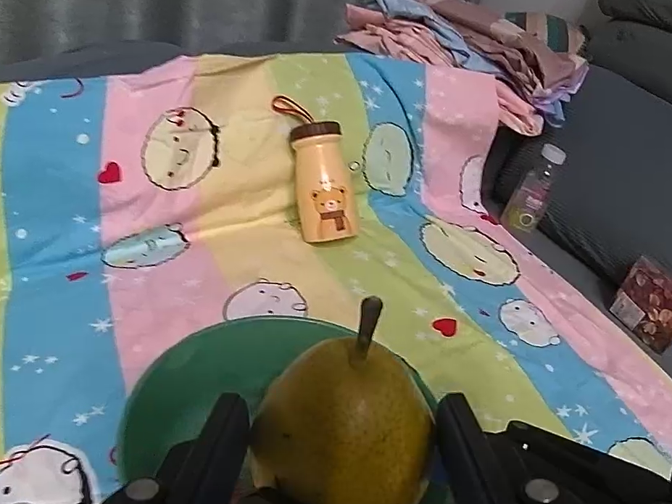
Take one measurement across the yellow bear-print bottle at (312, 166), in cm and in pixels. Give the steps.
True span ≈ 5.7 cm
Edge pixels: (295, 171), (342, 160)
Span in the image = √((342 - 295)² + (171 - 160)²) = 48 px
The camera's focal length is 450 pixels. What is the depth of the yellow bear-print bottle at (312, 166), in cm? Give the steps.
Distance from the camera = focal length · true span / span in the image = 450 · 5.7 / 48 = 53.4 cm
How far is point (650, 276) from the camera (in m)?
0.53
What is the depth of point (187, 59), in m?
0.42
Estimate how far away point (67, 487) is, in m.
0.25
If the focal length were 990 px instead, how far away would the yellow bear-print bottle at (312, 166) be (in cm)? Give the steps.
Distance from the camera = focal length · true span / span in the image = 990 · 5.7 / 48 = 117.6 cm
